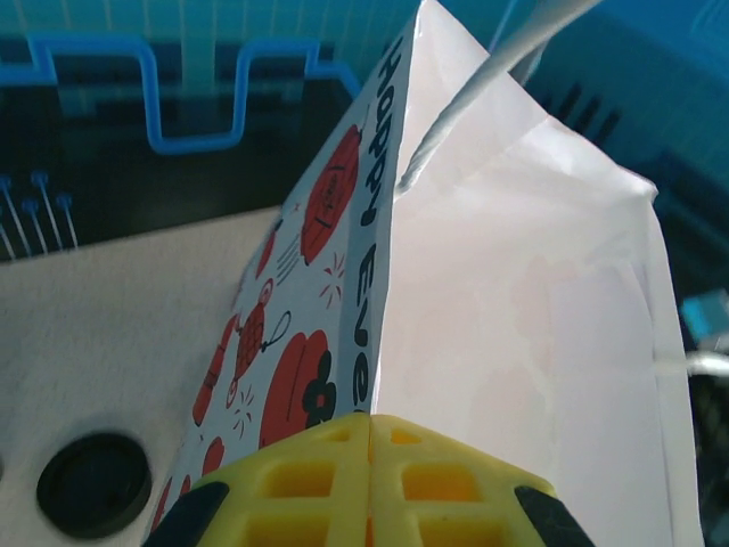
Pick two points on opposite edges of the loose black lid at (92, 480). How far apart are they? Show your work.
True size ≈ 9.6 cm
Edge pixels: (62, 450), (132, 520)
Apparent size = √((132 − 62)² + (520 − 450)²) = 99 px
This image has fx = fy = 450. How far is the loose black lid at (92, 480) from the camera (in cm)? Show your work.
Distance from the camera = focal length × true size / apparent size = 450 × 9.6 / 99 = 43.6 cm
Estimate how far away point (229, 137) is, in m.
0.643
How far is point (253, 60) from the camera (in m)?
0.579
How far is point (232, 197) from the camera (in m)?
0.726
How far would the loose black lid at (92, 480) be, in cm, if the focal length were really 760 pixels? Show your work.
Distance from the camera = focal length × true size / apparent size = 760 × 9.6 / 99 = 73.7 cm
